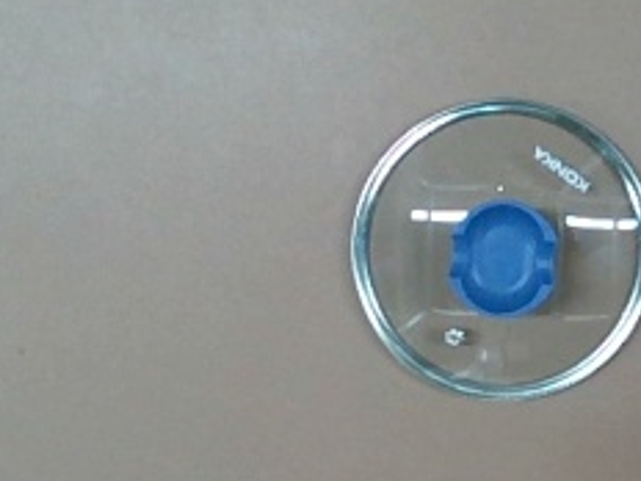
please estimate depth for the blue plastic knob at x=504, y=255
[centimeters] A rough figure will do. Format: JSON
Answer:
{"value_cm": 56}
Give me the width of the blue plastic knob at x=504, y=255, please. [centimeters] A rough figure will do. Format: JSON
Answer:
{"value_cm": 5}
